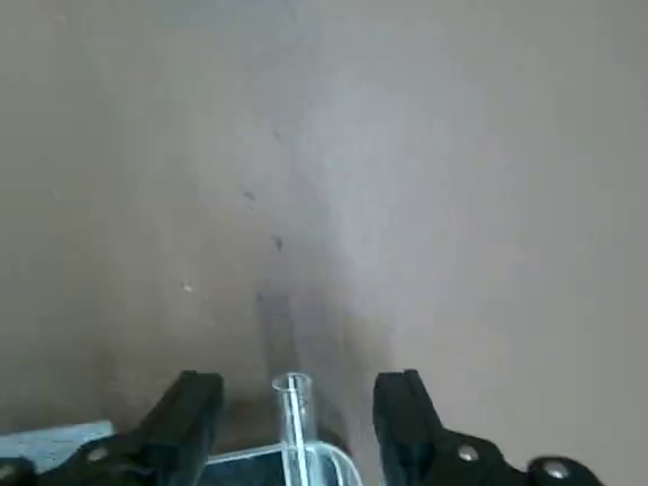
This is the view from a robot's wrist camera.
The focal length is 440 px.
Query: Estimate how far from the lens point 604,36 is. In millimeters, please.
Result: 261 millimeters
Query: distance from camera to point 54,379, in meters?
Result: 0.245 meters
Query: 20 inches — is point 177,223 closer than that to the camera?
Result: yes
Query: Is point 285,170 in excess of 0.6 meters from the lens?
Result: no
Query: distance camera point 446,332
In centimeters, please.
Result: 25.2 centimeters
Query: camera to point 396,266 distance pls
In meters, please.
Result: 0.253 meters
